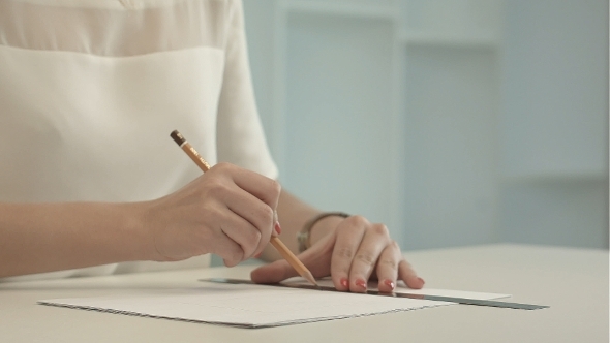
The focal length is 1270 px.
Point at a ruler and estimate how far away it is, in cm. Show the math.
Position in the image: (392, 293)
Endpoints: (206, 281), (547, 306)
Size in the image = √((547 − 206)² + (306 − 281)²) = 342 px
Real size ≈ 24.9 cm
Depth = focal length × real size / size in the image = 1270 × 24.9 / 342 = 92.5 cm
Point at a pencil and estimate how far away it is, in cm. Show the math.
Position in the image: (273, 238)
Endpoints: (172, 132), (316, 285)
Size in the image = √((316 − 172)² + (285 − 132)²) = 210 px
Real size ≈ 17.4 cm
Depth = focal length × real size / size in the image = 1270 × 17.4 / 210 = 105.2 cm
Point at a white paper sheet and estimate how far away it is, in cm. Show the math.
Position in the image: (253, 305)
Endpoints: (42, 301), (501, 297)
Size in the image = √((501 − 42)² + (301 − 297)²) = 459 px
Real size ≈ 32.4 cm
Depth = focal length × real size / size in the image = 1270 × 32.4 / 459 = 89.6 cm
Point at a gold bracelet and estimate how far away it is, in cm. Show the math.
Position in the image: (309, 225)
Endpoints: (299, 242), (343, 212)
Size in the image = √((343 − 299)² + (242 − 212)²) = 53 px
Real size ≈ 5.1 cm
Depth = focal length × real size / size in the image = 1270 × 5.1 / 53 = 122.2 cm
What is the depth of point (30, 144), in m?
1.15
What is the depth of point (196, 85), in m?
1.30
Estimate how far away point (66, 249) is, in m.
1.03
